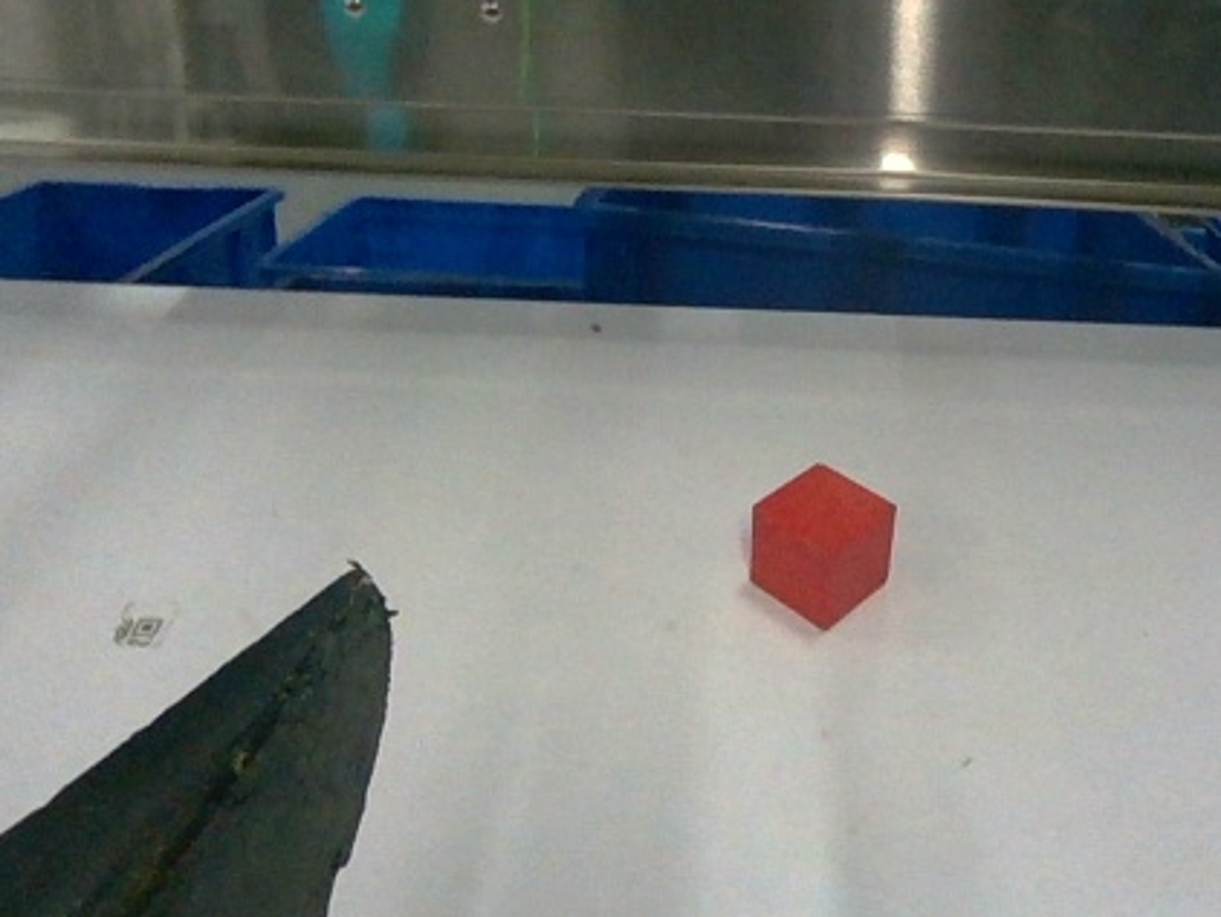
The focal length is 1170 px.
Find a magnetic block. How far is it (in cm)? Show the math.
Location: (823, 542)
Opposite edges: (760, 502), (883, 584)
Span in the image = √((883 - 760)² + (584 - 502)²) = 148 px
True span ≈ 5.2 cm
Distance from the camera = focal length · true span / span in the image = 1170 · 5.2 / 148 = 41.1 cm
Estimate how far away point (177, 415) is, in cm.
49.0
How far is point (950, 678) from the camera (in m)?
0.38
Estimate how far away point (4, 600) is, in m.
0.40
